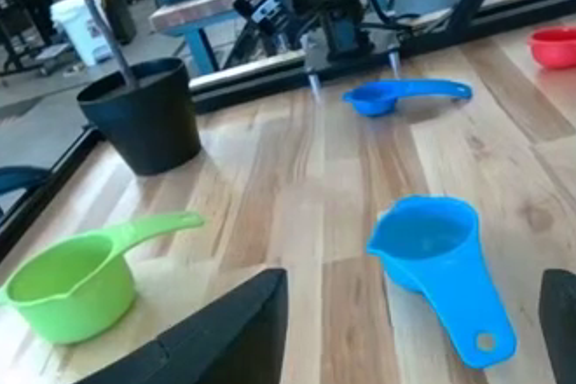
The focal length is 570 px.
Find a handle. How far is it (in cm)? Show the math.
Location: (140, 229)
Edges: (112, 241), (200, 215)
Size in the image = sqrt((200 - 112)^2 + (241 - 215)^2) = 92 px
Real size: about 6.7 cm
Distance = focal length * real size / size in the image = 570 * 6.7 / 92 = 41.5 cm
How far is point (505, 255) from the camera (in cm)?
36.1
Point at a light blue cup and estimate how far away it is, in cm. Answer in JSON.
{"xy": [445, 278], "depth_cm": 30.9}
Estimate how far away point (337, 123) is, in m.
0.615
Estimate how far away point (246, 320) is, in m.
0.081
